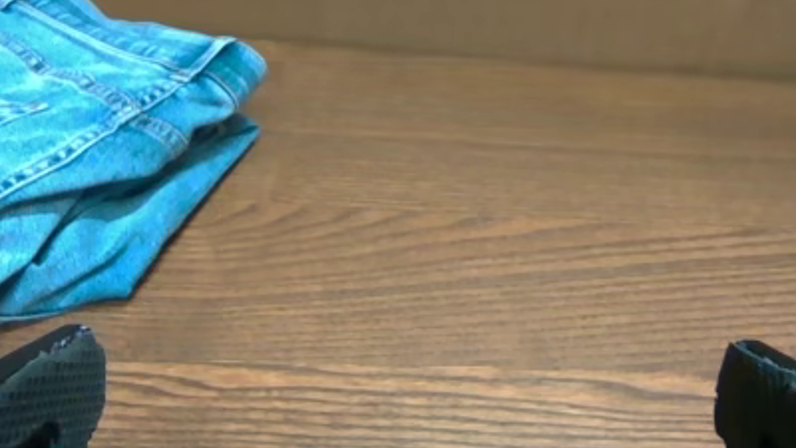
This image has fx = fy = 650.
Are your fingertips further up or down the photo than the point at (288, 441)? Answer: up
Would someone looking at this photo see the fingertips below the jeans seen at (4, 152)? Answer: yes
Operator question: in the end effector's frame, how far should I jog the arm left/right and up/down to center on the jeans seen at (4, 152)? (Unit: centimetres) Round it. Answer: left: 20cm, down: 7cm
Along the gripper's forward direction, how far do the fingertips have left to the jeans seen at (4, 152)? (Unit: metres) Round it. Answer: 0.20m
